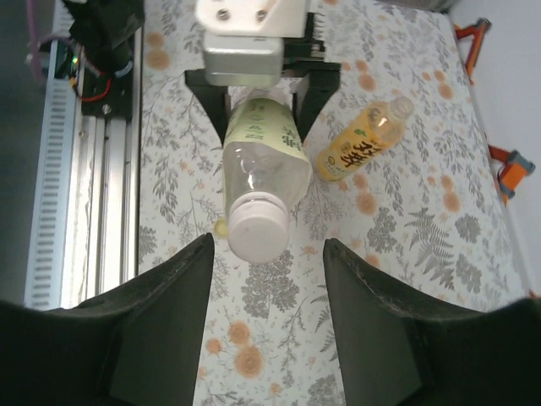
Once the picture is given a quarter turn to the right, is the tea bottle seen at 262,161 positioned higher or lower than the amber bottle seen at 362,145? Answer: higher
If the amber bottle seen at 362,145 is towed to the left on screen, is it being pulled toward the white cap seen at 258,235? Answer: yes
Towing the amber bottle seen at 362,145 and the tea bottle seen at 262,161 away from the lens together, is the tea bottle seen at 262,161 the trailing one? Answer: yes
Assuming the amber bottle seen at 362,145 and the white cap seen at 258,235 were identical in real size, which would cover fewer pixels, the amber bottle seen at 362,145 or the white cap seen at 258,235? Answer: the amber bottle
Were the photo printed and hung upside down on a wall, which of the white cap seen at 258,235 or the tea bottle seen at 262,161 would be seen nearer the floor? Answer: the tea bottle
